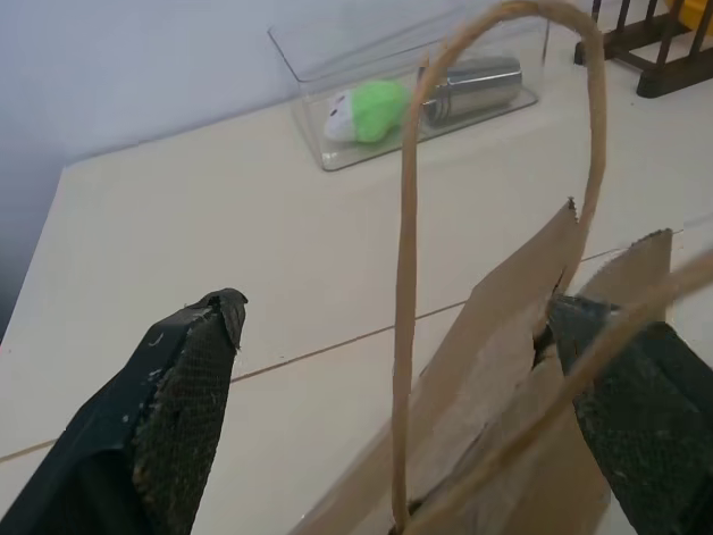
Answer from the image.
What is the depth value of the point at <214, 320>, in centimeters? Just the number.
8.6
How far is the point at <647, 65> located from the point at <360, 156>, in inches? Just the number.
12.2
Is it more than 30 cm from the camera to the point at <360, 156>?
yes
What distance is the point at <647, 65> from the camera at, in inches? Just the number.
18.0
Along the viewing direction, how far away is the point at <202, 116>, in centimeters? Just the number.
59.7
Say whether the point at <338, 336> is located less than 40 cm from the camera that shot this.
yes
